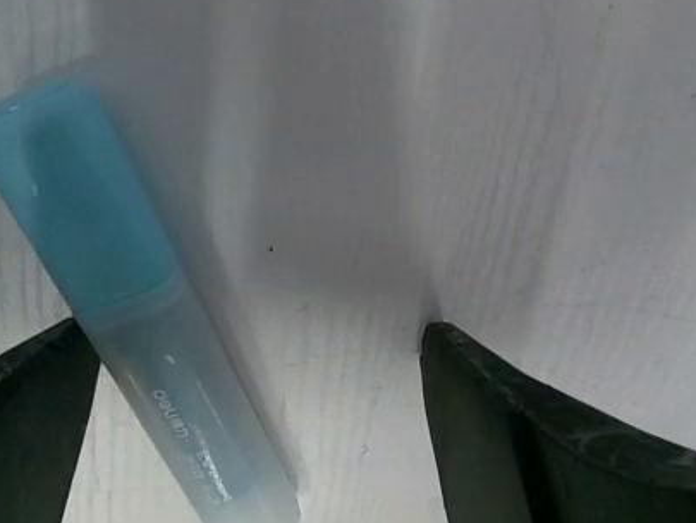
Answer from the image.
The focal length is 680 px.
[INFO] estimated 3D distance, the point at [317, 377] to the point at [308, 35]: 76 mm
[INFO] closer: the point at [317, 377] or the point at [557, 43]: the point at [557, 43]
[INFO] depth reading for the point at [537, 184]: 137 mm
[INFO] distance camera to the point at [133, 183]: 126 mm
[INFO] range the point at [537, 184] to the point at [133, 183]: 79 mm
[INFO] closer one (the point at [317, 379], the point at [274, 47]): the point at [274, 47]
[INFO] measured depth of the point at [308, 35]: 121 mm
